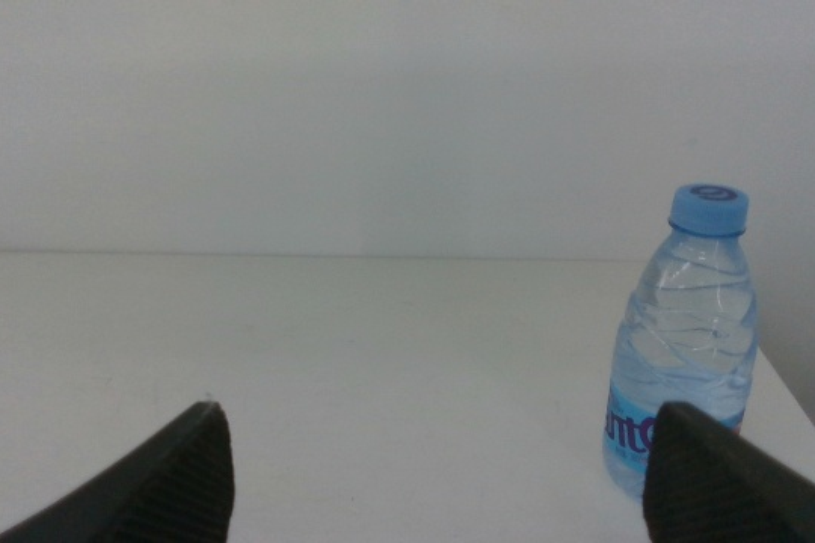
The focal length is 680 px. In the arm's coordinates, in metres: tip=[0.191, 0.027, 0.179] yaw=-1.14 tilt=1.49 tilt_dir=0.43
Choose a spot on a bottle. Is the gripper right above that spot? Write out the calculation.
Bottle: pixel (684, 353)
Where the gripper would land: below the picture
Gap right in the picture ≈ 0.120 m
Gap up in the picture ≈ 0.168 m
Picture right, in the arm's axes = (cos(yaw), sin(yaw)) = (cos(-1.14), sin(-1.14)) = (0.418, -0.909)
Picture up, in the arm's axes = (-sin(yaw), cos(yaw)) = (0.909, 0.418)
Move = gap right × picture right + gap up × picture up = 0.120 × (0.418, -0.909) + 0.168 × (0.909, 0.418) = (0.203, -0.039) m
Target = tip + move = (0.191, 0.027) + (0.203, -0.039) = (0.394, -0.012) m
Distance to move = √(0.203² + (-0.039)²) = 0.207 m
Lined up (within 0.02 m)? 0.207 ≥ 0.02, so no
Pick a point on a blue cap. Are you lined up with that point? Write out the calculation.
Blue cap: pixel (711, 205)
Where the gripper would land: below the picture
Gap right in the picture ≈ 0.124 m
Gap up in the picture ≈ 0.181 m
Picture right, in the arm's axes = (cos(yaw), sin(yaw)) = (cos(-1.14), sin(-1.14)) = (0.418, -0.909)
Picture up, in the arm's axes = (-sin(yaw), cos(yaw)) = (0.909, 0.418)
Move = gap right × picture right + gap up × picture up = 0.124 × (0.418, -0.909) + 0.181 × (0.909, 0.418) = (0.216, -0.037) m
Target = tip + move = (0.191, 0.027) + (0.216, -0.037) = (0.407, -0.010) m
Distance to move = √(0.216² + (-0.037)²) = 0.219 m
Lined up (within 0.02 m)? 0.219 ≥ 0.02, so no
